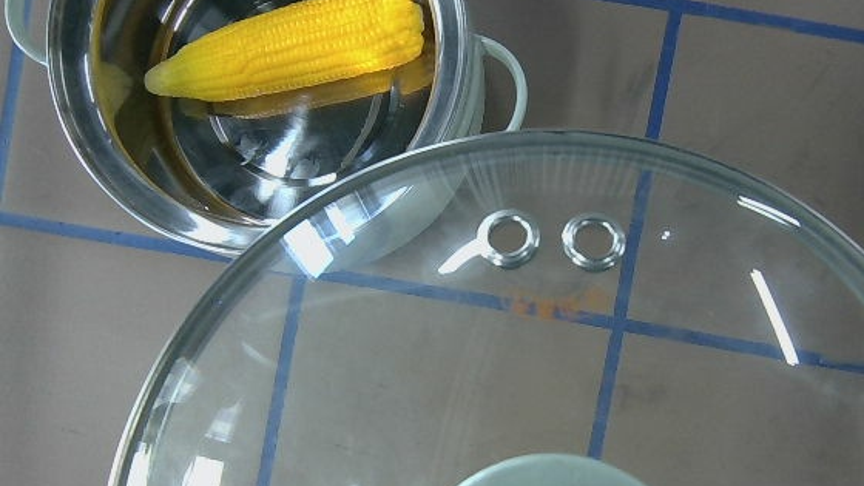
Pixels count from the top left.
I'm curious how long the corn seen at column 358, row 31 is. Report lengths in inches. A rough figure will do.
7 in
